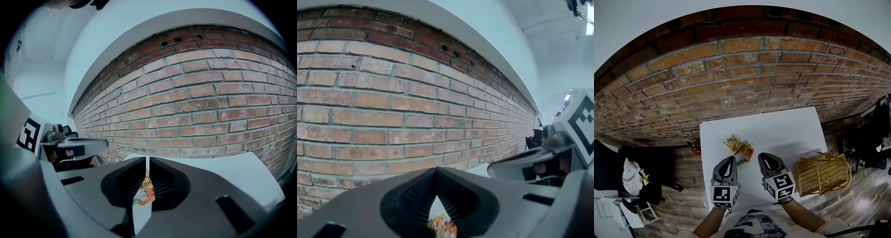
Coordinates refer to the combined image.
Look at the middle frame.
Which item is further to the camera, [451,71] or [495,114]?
[495,114]

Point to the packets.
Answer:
(444, 232)

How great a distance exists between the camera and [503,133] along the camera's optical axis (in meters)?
0.83

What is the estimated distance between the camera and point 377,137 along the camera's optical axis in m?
0.27

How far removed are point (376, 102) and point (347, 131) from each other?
13.1 centimetres

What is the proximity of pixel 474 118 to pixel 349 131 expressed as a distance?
1.848 feet

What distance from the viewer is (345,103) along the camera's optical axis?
8.09 inches

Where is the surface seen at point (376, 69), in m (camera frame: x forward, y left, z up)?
(0.255, 0.222, 0.166)

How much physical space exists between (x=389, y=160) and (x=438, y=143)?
209 millimetres

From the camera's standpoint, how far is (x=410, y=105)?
0.34 meters

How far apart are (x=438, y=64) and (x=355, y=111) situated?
368mm

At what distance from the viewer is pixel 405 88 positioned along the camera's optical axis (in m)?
0.32

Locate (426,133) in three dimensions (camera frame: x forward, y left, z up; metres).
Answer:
(0.377, 0.075, -0.058)

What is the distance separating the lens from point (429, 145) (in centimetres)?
38.6

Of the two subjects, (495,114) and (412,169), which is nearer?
(412,169)

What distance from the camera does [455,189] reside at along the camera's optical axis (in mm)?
70

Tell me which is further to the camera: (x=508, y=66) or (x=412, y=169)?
(x=508, y=66)

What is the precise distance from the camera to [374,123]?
0.869 feet
